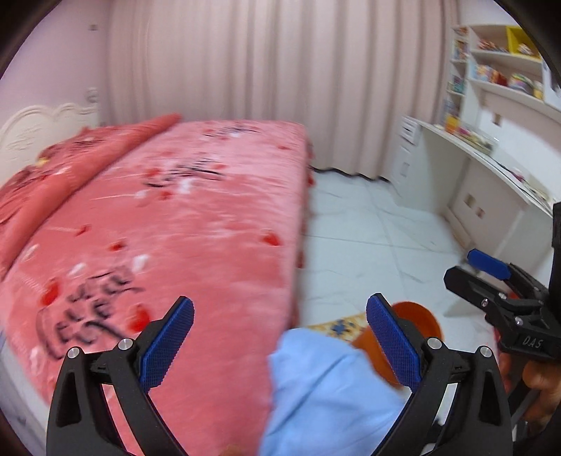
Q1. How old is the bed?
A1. Can't tell from the photo.

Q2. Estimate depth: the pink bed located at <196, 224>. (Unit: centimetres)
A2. 45.6

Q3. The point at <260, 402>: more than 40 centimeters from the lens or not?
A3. No

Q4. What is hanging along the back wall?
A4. Long, pale curtains are hanging there.

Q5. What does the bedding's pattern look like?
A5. It has dark, script-like marks and scattered red and pale patches.

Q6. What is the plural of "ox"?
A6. Oxen.

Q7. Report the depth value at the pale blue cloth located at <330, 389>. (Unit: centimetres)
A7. 21.4

